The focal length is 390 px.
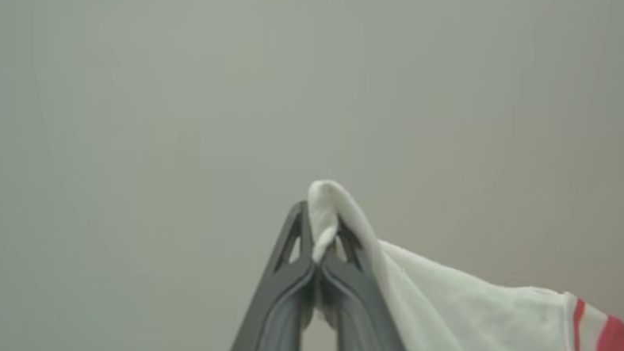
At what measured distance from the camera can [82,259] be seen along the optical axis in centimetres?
39.4

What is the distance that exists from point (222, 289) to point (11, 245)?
0.754ft

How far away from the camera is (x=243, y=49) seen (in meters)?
0.403

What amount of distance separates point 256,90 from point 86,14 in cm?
16.9

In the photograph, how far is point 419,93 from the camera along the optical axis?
0.414 metres

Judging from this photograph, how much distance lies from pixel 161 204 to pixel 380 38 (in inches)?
11.41

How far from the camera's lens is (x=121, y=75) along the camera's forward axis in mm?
380

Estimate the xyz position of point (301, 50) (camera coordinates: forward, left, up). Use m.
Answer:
(0.414, 0.010, 0.133)

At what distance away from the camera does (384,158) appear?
414mm

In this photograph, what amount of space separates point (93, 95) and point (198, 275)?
211 millimetres

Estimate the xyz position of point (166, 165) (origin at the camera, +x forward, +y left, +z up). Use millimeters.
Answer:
(406, 154, 10)

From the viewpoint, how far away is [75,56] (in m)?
0.352

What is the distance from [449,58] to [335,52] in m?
0.120

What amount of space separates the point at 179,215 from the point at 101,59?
0.556 feet

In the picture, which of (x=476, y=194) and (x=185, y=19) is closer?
(x=185, y=19)

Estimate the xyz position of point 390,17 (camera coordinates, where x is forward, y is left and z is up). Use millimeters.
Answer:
(415, -83, 167)

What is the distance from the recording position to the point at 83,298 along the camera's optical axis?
38.9 cm

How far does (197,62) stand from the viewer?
389mm

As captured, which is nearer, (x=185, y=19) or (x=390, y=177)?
(x=185, y=19)

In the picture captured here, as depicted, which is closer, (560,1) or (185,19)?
(185,19)

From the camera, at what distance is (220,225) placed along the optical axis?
40.9 cm
